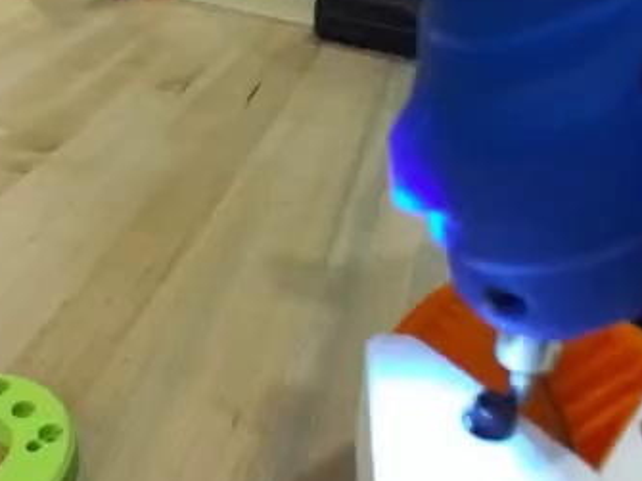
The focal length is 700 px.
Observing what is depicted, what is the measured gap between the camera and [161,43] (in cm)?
66.3

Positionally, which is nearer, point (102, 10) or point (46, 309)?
point (46, 309)

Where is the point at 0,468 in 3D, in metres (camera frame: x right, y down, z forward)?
(-0.130, 0.093, 0.285)

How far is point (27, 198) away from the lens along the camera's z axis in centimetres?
44.2

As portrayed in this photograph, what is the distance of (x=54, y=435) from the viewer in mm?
296

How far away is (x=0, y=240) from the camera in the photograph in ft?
1.337

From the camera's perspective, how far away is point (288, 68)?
649mm

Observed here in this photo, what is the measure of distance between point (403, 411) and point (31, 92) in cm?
53.4

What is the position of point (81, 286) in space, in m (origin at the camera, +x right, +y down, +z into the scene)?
(-0.132, 0.025, 0.387)

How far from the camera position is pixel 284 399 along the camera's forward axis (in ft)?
1.128

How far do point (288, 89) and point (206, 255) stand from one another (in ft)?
0.802

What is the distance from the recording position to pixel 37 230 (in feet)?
1.375

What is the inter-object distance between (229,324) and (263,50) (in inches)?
14.80

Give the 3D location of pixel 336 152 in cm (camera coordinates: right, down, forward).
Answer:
(1.2, -6.8, 53.8)

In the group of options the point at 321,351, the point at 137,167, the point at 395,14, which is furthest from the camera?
the point at 395,14

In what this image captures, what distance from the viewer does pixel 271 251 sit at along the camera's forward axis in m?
0.431

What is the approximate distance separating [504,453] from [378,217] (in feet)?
1.270

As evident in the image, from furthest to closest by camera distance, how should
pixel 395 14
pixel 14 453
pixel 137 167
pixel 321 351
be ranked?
pixel 395 14
pixel 137 167
pixel 321 351
pixel 14 453

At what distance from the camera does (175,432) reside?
322mm

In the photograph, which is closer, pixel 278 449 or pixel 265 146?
pixel 278 449

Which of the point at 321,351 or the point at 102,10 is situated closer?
the point at 321,351

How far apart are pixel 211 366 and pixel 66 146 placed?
230 millimetres

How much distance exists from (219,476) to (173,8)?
1.853 ft
